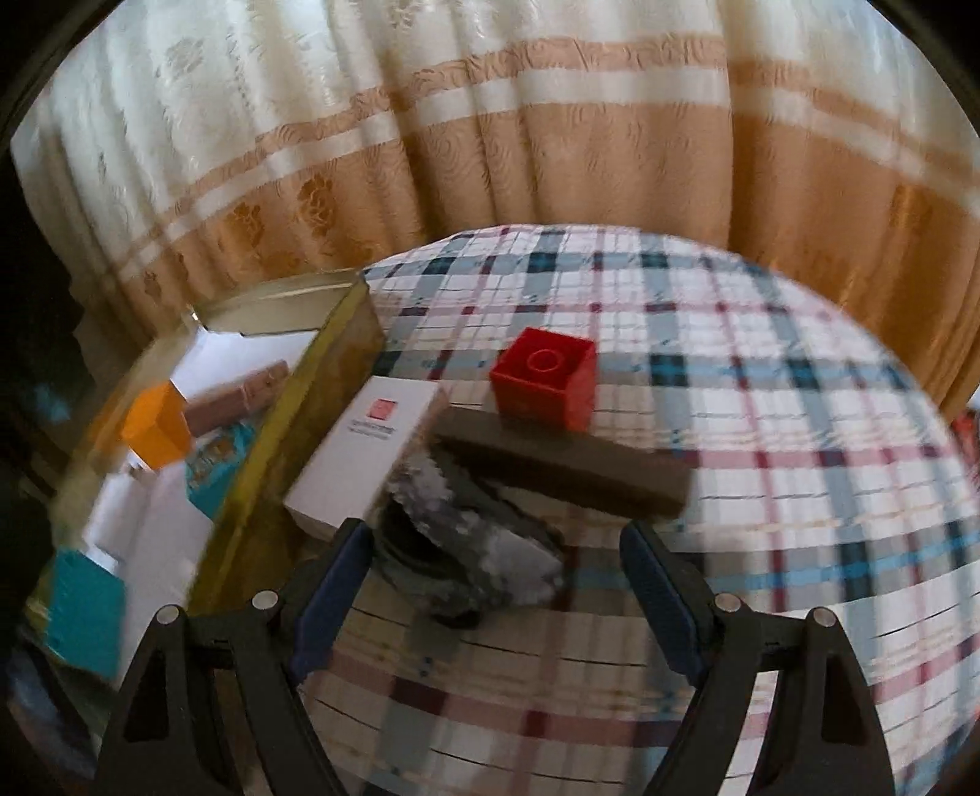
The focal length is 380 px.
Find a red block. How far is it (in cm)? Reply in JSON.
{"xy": [546, 380], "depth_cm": 13.7}
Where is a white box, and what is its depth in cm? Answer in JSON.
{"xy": [368, 454], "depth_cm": 14.4}
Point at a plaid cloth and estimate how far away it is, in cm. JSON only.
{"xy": [766, 429], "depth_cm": 14.2}
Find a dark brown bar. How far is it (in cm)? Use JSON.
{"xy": [570, 468], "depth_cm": 12.8}
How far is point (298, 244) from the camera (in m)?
0.392
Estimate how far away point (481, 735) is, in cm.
9.1
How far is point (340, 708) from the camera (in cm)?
10.1
